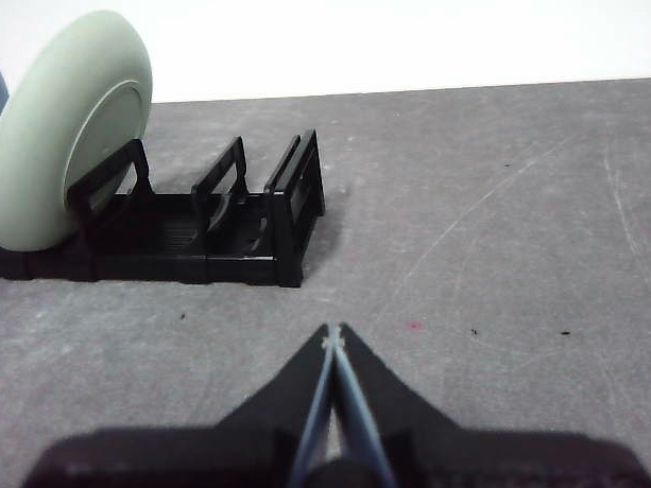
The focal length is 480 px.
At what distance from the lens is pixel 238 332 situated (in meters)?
0.32

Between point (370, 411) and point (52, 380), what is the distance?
282 millimetres

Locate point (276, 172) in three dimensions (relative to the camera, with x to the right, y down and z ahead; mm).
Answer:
(-34, -51, 338)

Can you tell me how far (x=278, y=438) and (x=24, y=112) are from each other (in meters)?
0.30

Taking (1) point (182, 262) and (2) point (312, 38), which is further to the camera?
(2) point (312, 38)

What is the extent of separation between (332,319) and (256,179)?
9.77 inches

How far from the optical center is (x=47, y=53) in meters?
0.29

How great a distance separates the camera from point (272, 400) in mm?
88

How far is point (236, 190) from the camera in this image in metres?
0.43

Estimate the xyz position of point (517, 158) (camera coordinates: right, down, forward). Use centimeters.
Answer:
(20.2, -9.0, 50.1)

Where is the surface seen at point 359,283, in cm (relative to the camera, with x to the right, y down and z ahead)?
(2.5, 2.9, 35.0)

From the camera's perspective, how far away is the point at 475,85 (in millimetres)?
733

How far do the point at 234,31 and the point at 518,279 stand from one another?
60.6cm

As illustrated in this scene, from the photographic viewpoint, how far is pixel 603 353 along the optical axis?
0.27 metres

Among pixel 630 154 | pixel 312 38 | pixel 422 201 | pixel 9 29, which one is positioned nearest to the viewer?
pixel 422 201

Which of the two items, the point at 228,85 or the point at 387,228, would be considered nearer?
the point at 387,228

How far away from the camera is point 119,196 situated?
0.43m

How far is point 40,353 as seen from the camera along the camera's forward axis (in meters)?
0.32

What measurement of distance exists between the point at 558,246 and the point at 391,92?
45.4cm

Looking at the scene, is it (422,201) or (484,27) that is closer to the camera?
(422,201)

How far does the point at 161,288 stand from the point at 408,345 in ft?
0.64

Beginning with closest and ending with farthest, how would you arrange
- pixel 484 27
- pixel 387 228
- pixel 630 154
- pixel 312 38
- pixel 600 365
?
pixel 600 365 → pixel 387 228 → pixel 630 154 → pixel 484 27 → pixel 312 38

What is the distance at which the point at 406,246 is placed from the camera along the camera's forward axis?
1.262 ft
